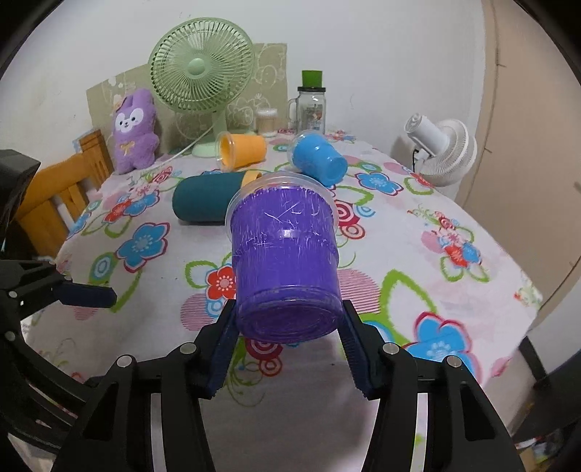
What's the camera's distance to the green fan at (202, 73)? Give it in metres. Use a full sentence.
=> In this image, the depth of the green fan at (202, 73) is roughly 0.294 m.
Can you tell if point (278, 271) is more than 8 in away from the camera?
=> no
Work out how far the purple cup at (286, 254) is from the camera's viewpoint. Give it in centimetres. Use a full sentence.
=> From where the picture was taken, the purple cup at (286, 254) is about 10.1 cm away.
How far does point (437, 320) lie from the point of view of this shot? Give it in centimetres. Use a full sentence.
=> From the viewpoint of this photo, point (437, 320) is 16.3 cm away.
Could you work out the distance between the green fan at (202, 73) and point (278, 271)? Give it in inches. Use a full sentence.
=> Measured in 3D, the distance from the green fan at (202, 73) to point (278, 271) is 16.4 in.
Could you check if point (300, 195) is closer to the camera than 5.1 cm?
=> no
